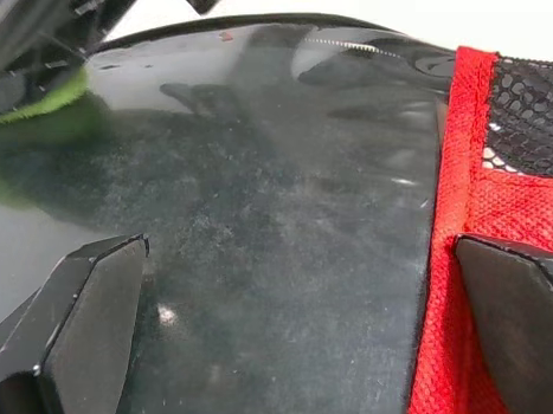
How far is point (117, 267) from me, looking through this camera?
Point (117, 267) appears at a camera distance of 89 mm.
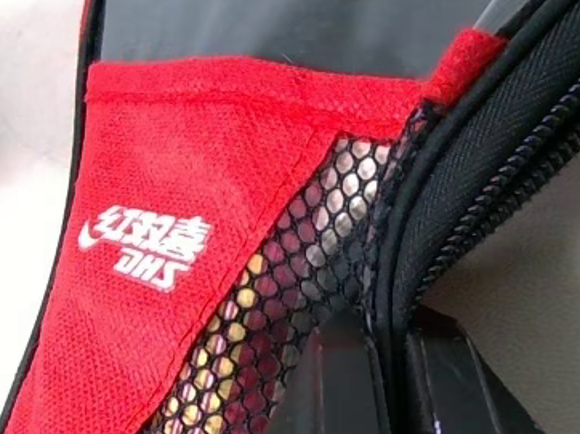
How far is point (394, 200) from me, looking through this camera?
Point (394, 200) appears at a camera distance of 86 mm.
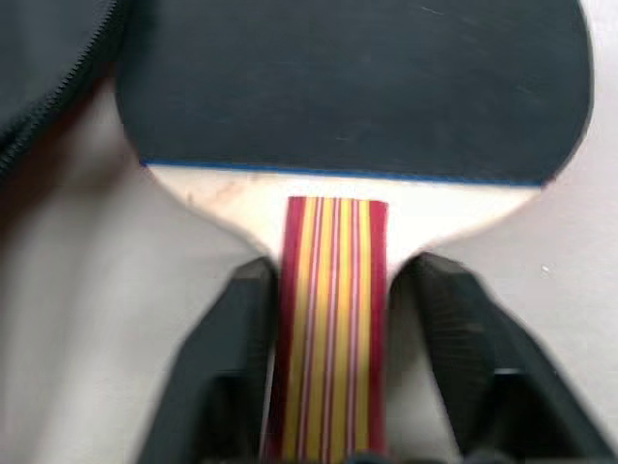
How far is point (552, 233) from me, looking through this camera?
Point (552, 233) appears at a camera distance of 113 mm.
